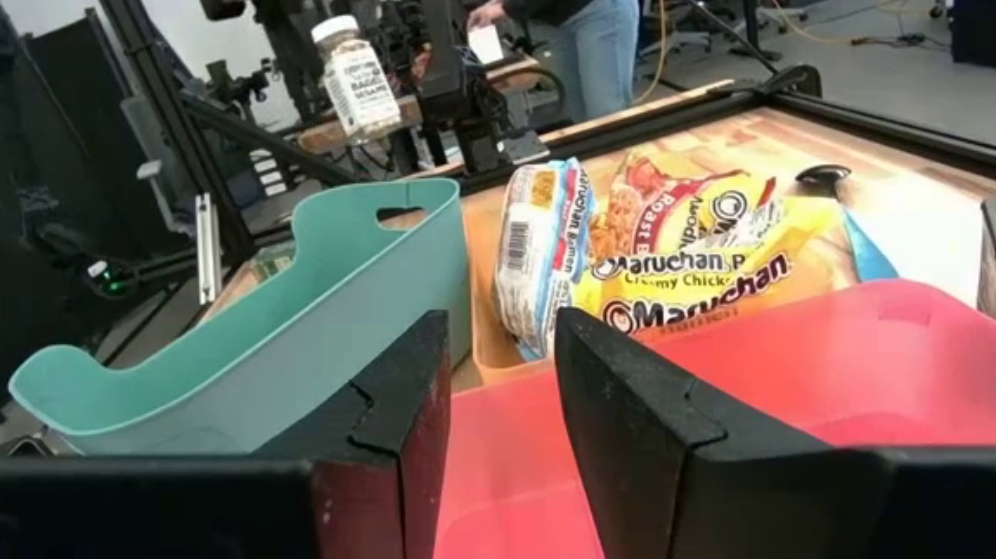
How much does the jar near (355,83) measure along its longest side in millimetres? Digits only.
111
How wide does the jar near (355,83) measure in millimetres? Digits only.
52
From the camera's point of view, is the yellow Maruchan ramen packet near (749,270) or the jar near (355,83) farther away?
jar
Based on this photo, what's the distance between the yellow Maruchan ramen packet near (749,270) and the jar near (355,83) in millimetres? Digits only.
369
